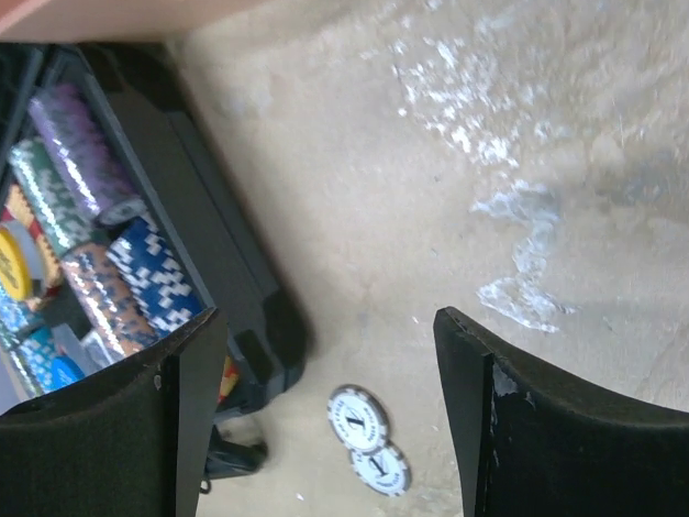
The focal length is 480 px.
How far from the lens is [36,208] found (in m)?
0.27

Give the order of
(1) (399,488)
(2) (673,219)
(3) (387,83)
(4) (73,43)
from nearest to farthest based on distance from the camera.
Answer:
(2) (673,219), (3) (387,83), (4) (73,43), (1) (399,488)

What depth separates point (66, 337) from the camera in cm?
31.8

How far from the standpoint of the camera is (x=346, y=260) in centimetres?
23.9

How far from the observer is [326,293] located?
25.4 centimetres

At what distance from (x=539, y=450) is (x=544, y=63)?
135mm

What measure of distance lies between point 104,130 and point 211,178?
0.06 meters

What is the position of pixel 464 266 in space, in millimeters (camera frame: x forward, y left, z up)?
(203, -50, -4)

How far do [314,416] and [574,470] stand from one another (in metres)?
0.24

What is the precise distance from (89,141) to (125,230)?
49 millimetres

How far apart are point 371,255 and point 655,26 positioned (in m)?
0.14

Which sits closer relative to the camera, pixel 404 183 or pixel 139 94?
pixel 404 183

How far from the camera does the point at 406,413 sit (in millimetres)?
247

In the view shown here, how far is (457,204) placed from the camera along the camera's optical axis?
196mm

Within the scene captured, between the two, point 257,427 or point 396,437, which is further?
point 257,427

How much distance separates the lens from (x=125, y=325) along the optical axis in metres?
0.27

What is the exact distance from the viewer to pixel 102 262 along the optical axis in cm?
26.7

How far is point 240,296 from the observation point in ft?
0.78

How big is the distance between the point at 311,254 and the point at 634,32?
16.3cm

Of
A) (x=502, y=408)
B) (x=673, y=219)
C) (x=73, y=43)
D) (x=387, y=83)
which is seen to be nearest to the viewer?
(x=502, y=408)

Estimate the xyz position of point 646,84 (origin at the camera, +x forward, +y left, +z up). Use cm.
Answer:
(14.8, -9.3, 5.3)

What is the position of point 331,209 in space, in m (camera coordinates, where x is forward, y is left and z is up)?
(0.235, 0.007, 0.024)

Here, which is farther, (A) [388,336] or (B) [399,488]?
(B) [399,488]
